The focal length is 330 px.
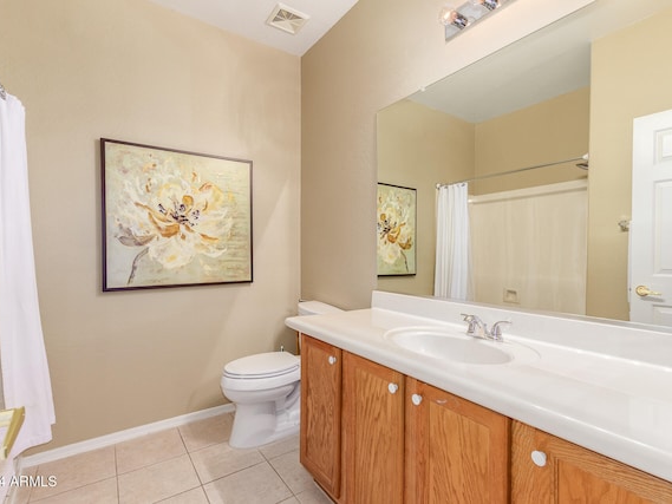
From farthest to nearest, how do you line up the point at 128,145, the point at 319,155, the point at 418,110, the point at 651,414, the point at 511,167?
the point at 319,155 > the point at 128,145 > the point at 418,110 > the point at 511,167 > the point at 651,414

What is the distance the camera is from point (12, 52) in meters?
1.82

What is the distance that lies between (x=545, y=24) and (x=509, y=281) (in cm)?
100

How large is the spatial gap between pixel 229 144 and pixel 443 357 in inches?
79.9

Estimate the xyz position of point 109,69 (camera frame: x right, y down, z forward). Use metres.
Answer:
(-1.35, -1.09, 2.05)

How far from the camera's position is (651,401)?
2.31 ft

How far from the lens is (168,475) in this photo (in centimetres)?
178

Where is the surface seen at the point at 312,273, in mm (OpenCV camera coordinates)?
(-178, 166, 2611)

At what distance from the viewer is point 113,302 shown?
2.09 m

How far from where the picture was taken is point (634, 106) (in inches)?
39.1

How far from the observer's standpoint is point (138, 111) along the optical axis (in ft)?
7.01

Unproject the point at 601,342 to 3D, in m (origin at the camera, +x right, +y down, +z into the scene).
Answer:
(0.86, 0.29, 1.03)

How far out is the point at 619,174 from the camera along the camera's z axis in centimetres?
103

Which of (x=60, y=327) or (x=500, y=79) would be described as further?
(x=60, y=327)

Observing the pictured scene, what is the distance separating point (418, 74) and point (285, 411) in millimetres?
2175

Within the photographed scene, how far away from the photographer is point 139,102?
214 cm

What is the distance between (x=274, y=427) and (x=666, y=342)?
1.98 m

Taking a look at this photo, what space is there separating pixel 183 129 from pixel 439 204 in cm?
176

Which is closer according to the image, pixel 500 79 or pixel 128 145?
pixel 500 79

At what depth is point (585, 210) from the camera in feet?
3.69

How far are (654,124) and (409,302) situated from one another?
45.9 inches

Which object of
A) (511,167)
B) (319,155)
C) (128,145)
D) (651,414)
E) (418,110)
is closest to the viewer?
(651,414)

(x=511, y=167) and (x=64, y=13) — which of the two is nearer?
(x=511, y=167)
